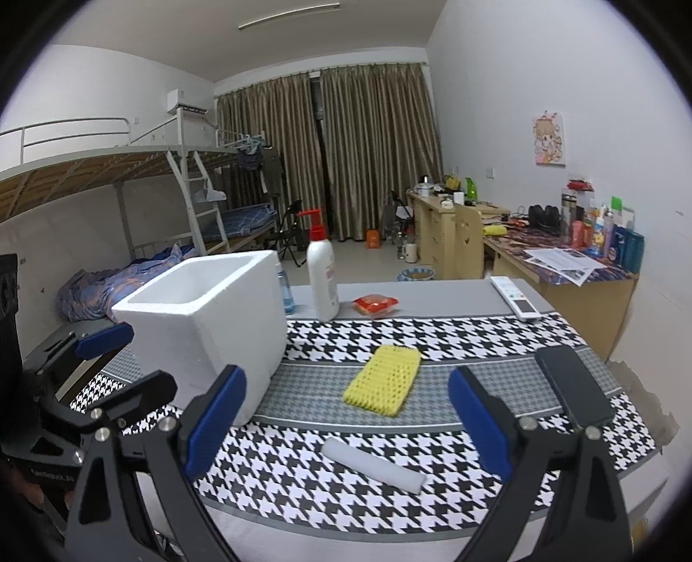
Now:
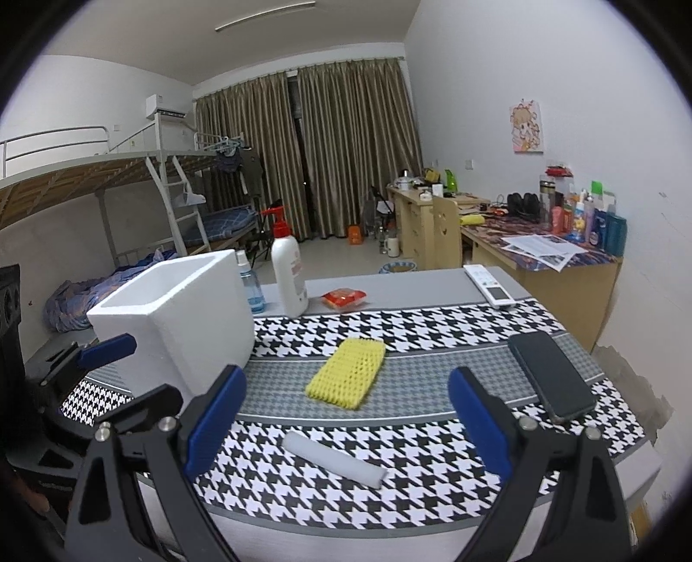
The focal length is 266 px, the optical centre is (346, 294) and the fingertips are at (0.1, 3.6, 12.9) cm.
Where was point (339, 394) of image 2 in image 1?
[377, 401]
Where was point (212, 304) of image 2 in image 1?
[251, 306]
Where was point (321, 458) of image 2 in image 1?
[361, 465]
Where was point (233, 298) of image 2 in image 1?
[270, 300]
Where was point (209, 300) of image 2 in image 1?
[248, 302]
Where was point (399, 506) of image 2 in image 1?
[438, 510]
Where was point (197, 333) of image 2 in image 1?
[236, 335]
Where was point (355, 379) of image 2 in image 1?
[393, 386]
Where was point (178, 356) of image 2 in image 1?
[217, 359]
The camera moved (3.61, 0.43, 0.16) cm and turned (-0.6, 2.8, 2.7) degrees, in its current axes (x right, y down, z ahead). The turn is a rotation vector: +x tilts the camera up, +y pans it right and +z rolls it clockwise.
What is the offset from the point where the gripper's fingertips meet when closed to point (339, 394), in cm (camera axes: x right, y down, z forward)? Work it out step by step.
Same point in image 1: (377, 401)
Lens distortion: too large to triangulate
Depth by eye ≈ 28.6 cm
Right of the camera ≈ -0.9 cm
Down from the camera ≈ 11.3 cm
From the fingertips = (right, down, depth) - fingertips = (-0.9, 11.3, 28.6) - (0.1, 3.6, 12.9) = (-1.0, 7.7, 15.7) cm
Would closing now pinch that exact spot? no
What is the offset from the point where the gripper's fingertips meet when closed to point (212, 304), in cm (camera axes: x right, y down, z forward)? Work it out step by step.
Same point in image 1: (251, 306)
Lens distortion: too large to triangulate
Depth by eye ≈ 29.2 cm
Right of the camera ≈ -16.2 cm
Down from the camera ≈ 1.2 cm
From the fingertips = (right, down, depth) - fingertips = (-16.2, 1.2, 29.2) - (0.1, 3.6, 12.9) = (-16.3, -2.4, 16.3) cm
Would closing now pinch that exact spot? no
